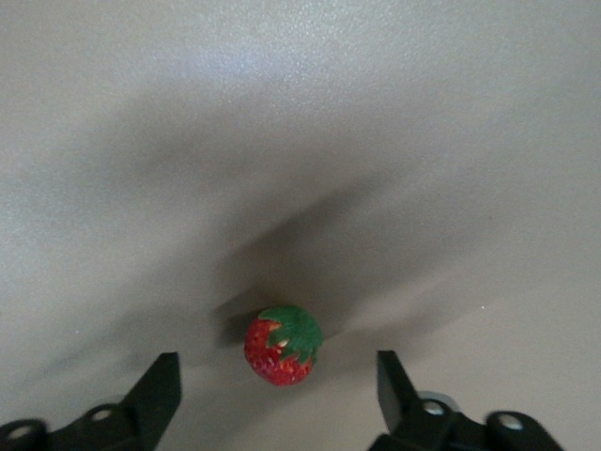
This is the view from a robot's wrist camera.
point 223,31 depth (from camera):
126 mm
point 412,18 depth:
127 mm
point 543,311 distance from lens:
170 mm
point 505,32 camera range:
130 mm
